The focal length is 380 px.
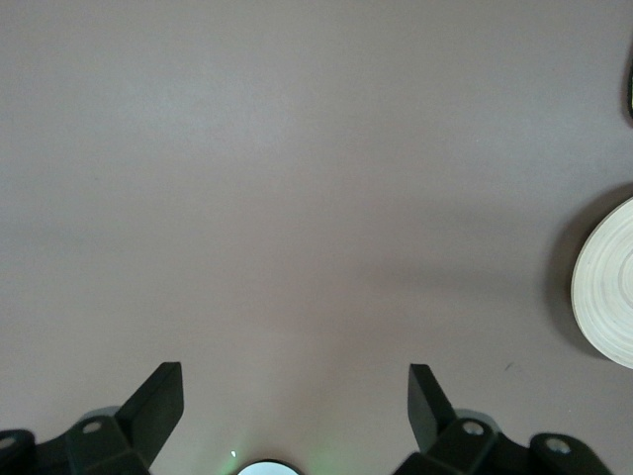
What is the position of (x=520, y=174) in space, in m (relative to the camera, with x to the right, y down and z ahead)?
(0.307, -0.103, 0.582)

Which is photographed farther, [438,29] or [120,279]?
[120,279]

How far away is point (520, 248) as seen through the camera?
607 mm

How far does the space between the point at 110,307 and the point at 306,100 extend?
1.588 feet

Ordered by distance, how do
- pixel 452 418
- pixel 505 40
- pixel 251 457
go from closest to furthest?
pixel 452 418 < pixel 505 40 < pixel 251 457

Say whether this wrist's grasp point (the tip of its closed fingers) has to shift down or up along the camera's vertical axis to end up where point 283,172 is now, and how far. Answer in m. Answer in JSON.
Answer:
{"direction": "up", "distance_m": 0.170}

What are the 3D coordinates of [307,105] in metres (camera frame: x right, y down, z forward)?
(-0.019, -0.205, 0.575)

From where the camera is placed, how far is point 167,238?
0.633m

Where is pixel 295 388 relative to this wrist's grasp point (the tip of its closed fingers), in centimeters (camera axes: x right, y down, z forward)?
(-3.3, 19.8, 51.6)

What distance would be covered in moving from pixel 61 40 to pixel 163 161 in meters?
0.230

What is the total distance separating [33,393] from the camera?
0.711 metres

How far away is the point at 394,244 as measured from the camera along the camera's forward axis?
614 mm

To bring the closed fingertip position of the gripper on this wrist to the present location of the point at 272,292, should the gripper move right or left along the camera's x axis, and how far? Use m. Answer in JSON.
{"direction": "left", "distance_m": 0.069}

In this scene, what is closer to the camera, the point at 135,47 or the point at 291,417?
the point at 135,47

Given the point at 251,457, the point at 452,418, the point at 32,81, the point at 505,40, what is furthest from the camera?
the point at 251,457

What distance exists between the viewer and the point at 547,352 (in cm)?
64.3

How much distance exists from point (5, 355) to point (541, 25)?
103.9 centimetres

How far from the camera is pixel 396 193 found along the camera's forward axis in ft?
1.955

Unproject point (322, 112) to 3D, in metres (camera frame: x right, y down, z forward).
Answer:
(0.005, -0.195, 0.576)

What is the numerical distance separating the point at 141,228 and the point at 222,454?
0.447m

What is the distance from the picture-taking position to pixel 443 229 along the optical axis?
605 mm

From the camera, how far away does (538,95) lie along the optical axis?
557 millimetres

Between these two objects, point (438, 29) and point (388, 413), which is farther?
point (388, 413)

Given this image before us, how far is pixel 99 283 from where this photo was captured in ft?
2.155

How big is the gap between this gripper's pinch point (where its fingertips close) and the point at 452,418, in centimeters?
7.1

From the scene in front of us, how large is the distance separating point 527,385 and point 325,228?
1.455ft

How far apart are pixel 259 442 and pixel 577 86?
787 mm
